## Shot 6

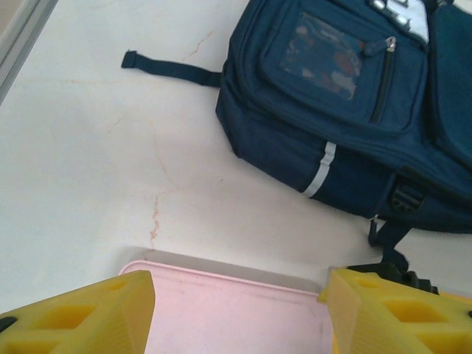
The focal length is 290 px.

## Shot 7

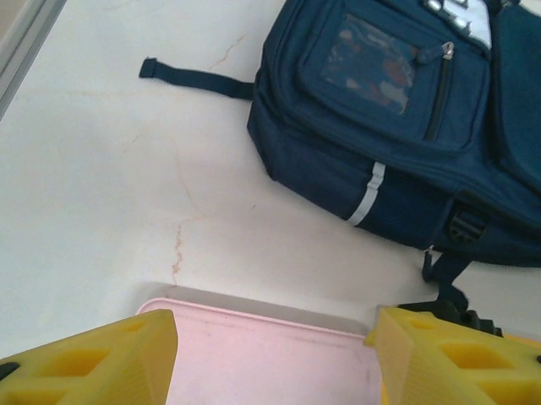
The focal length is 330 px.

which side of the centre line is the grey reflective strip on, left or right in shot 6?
right
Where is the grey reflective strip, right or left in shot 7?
right
